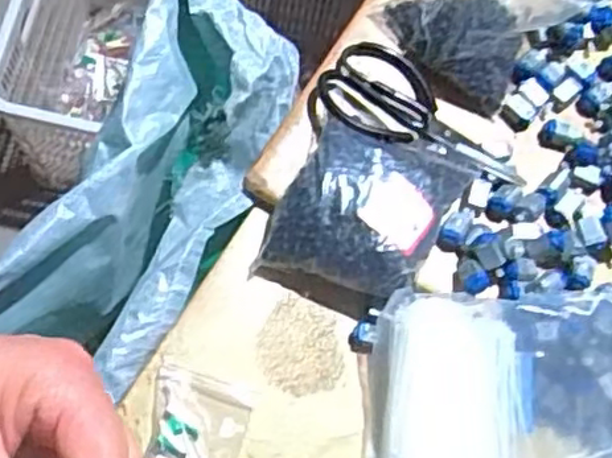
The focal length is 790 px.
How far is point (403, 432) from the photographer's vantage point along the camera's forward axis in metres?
0.607

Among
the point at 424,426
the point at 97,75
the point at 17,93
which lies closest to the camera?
the point at 424,426

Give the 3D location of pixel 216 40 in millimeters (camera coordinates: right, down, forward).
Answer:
(-81, -169, 703)

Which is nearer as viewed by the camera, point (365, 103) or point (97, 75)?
point (365, 103)

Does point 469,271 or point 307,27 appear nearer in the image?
point 469,271

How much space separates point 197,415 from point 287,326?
0.336 ft

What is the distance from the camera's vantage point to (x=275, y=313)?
65.2 centimetres

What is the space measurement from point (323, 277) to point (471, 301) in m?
0.117

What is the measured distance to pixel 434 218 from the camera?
0.641m

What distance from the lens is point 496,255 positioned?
2.121 feet

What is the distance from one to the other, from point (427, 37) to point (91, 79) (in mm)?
846

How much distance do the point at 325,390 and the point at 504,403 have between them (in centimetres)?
13.6

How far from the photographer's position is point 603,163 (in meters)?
0.693

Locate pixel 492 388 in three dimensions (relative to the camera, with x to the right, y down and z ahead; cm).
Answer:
(14.1, 12.3, 61.9)

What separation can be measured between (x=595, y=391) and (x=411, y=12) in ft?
1.173

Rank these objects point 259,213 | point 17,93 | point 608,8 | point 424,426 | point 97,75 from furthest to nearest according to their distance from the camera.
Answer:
1. point 97,75
2. point 17,93
3. point 608,8
4. point 259,213
5. point 424,426

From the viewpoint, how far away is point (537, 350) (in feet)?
2.040

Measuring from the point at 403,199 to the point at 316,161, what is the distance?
0.248 ft

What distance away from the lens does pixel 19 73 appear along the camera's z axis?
1210mm

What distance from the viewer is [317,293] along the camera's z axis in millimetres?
660

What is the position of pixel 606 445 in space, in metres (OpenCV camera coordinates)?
(0.223, 0.163, 0.614)

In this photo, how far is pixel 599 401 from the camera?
24.17 inches

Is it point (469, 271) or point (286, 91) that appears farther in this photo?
point (286, 91)
